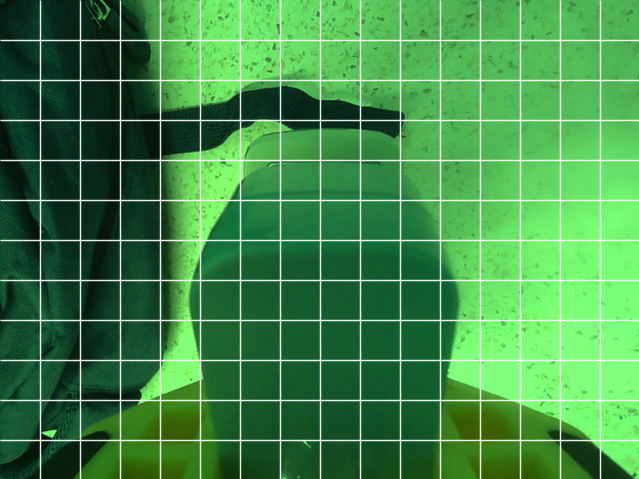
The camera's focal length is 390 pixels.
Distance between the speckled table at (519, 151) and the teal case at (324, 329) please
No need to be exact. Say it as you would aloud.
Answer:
fifteen centimetres
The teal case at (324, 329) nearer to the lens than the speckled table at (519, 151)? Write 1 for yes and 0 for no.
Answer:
1
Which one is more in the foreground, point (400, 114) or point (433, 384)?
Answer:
point (433, 384)
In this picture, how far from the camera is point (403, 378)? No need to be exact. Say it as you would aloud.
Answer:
five centimetres
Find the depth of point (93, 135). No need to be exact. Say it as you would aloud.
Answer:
nineteen centimetres
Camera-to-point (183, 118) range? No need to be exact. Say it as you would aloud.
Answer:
twenty-two centimetres
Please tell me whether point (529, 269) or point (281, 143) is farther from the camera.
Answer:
point (529, 269)
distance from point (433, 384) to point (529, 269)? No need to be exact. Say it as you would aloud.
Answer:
fifteen centimetres
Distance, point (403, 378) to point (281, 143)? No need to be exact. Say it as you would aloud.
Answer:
six centimetres
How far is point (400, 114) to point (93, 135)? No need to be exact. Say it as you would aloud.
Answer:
fifteen centimetres
